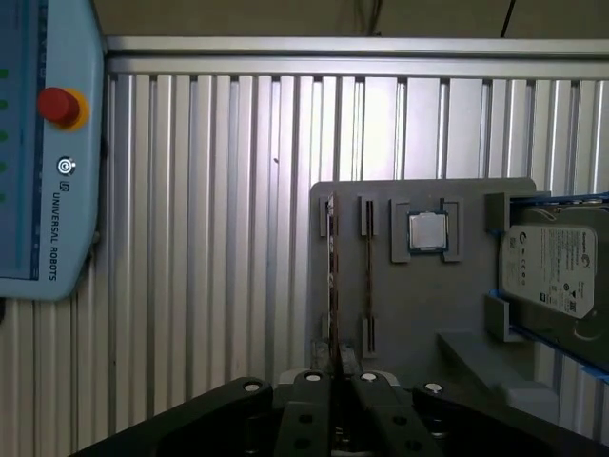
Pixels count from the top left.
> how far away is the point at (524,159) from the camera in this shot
34.6 centimetres
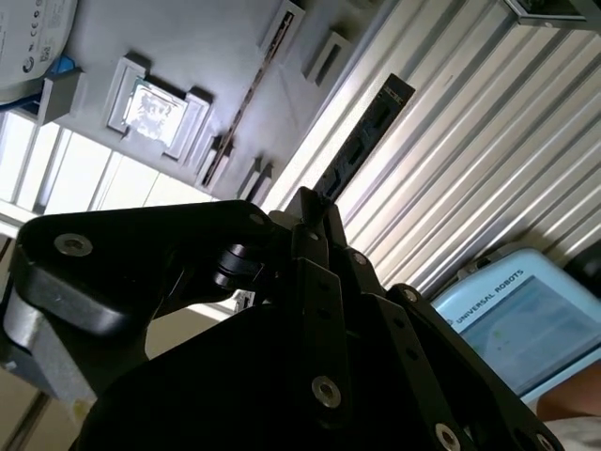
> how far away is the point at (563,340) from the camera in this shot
39.7 centimetres
